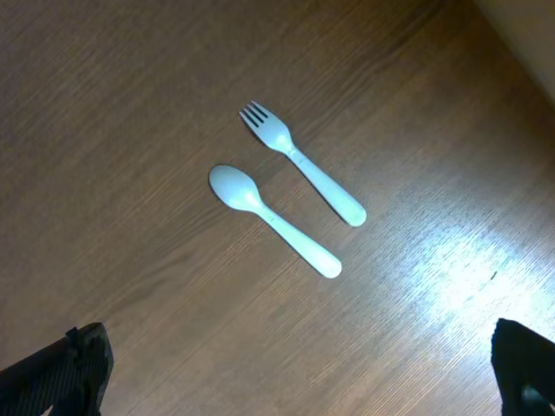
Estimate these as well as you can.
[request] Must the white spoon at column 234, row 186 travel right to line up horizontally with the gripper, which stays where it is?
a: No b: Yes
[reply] b
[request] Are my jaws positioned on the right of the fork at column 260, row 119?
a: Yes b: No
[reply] a
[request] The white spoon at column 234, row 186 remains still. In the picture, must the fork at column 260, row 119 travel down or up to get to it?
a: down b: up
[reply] a
